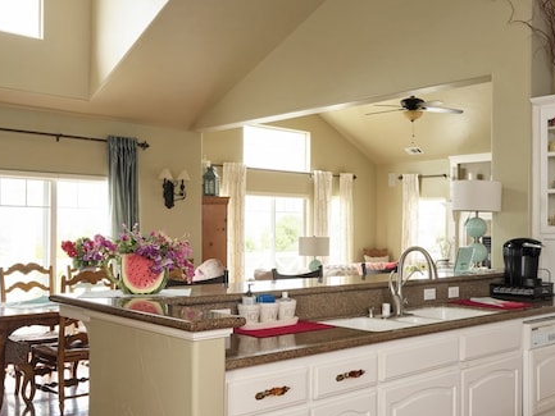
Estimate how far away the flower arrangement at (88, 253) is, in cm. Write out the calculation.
Opposite edges: (67, 256), (115, 247)
True span ~ 20.9 cm
Span in pixels = sqrt((115 - 67)**2 + (256 - 247)**2) = 49 px
Focal length ~ 610 px
Distance from the camera = focal length * true span / span in pixels = 610 * 20.9 / 49 = 260.2 cm
